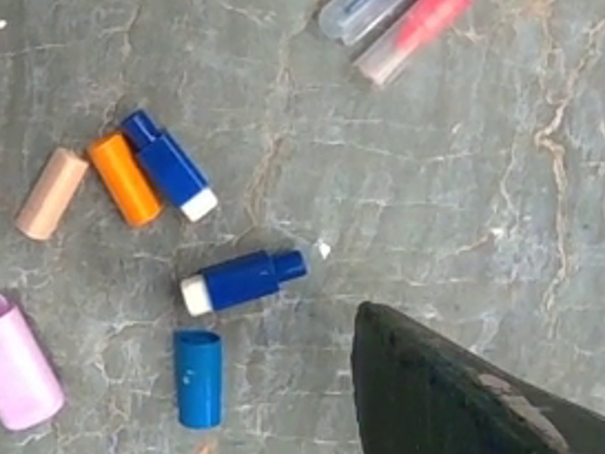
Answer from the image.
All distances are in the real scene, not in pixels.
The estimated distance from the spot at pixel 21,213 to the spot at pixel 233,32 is 0.092m.
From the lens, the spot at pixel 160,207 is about 0.316m away.
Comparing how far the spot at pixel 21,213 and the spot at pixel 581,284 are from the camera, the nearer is the spot at pixel 21,213.
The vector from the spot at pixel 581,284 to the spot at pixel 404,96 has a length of 0.091m.
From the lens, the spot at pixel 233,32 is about 0.314m away.
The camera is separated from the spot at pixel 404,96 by 0.329m.
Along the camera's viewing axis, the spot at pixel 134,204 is 0.309m out.
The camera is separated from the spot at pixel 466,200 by 0.342m.
